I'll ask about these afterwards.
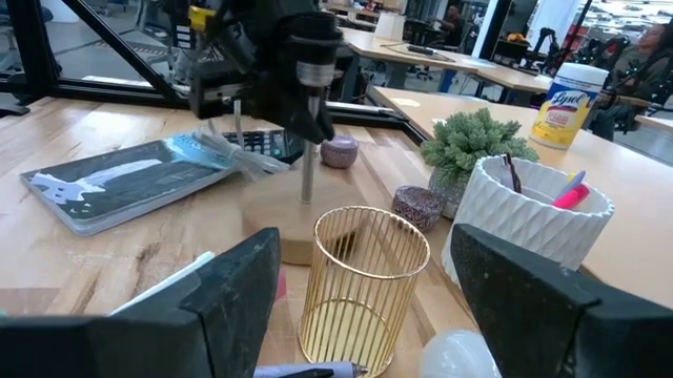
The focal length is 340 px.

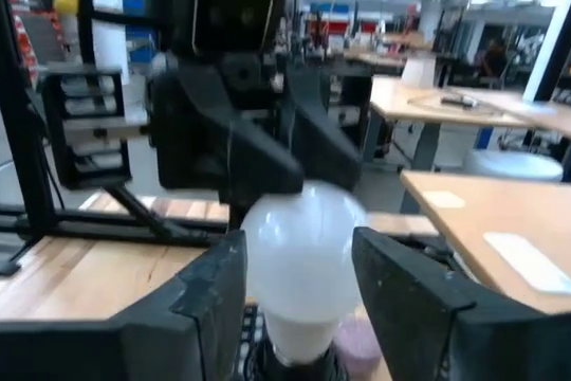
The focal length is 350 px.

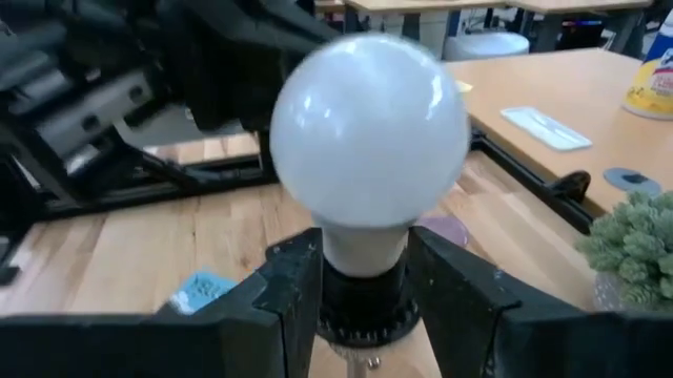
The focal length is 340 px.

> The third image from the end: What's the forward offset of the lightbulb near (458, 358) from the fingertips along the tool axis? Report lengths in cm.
7.2 cm
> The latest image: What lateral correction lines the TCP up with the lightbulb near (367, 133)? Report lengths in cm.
Left: 0.3 cm
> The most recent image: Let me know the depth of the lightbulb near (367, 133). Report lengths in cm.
7.6 cm
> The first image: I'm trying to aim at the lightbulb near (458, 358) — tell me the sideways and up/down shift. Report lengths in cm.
Right: 6.8 cm, down: 12.5 cm
